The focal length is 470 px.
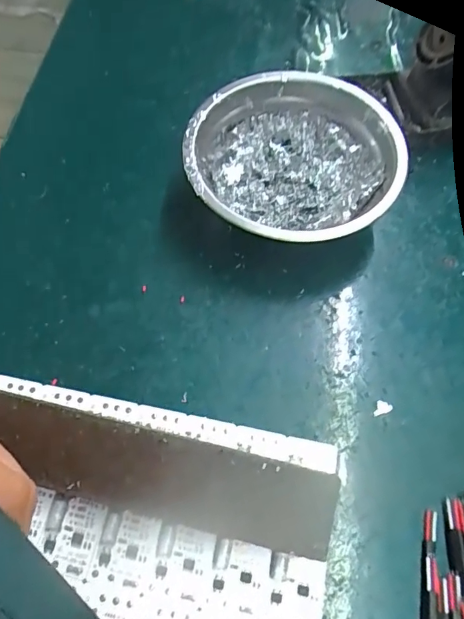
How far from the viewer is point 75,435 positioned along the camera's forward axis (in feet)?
0.69

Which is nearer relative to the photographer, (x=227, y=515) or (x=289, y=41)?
(x=227, y=515)

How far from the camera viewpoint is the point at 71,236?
11.58 inches

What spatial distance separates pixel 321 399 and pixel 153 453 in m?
0.09

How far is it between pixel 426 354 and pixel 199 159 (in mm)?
174

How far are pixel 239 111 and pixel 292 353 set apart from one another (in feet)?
0.55

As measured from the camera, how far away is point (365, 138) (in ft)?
0.99

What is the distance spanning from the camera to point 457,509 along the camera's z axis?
0.715 ft

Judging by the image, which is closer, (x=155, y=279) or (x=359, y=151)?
(x=155, y=279)

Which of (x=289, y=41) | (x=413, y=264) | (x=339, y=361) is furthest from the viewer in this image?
(x=289, y=41)

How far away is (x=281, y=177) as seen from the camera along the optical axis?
309 mm

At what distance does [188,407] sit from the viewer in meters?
0.24

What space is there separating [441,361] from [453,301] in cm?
4.1

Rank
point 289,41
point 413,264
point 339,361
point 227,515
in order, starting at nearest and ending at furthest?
point 227,515 < point 339,361 < point 413,264 < point 289,41

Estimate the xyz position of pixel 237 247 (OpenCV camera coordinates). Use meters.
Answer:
(0.003, -0.038, 0.290)

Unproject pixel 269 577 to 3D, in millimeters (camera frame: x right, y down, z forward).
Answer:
(16, 117, 207)

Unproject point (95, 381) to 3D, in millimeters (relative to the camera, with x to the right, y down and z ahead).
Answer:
(-71, 37, 246)

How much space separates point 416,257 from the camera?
293 millimetres

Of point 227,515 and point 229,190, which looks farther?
point 229,190

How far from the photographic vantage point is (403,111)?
35.5 centimetres

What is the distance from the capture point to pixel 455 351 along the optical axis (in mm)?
262

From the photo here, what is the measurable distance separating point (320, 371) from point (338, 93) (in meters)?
0.18

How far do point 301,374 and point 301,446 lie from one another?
38 mm
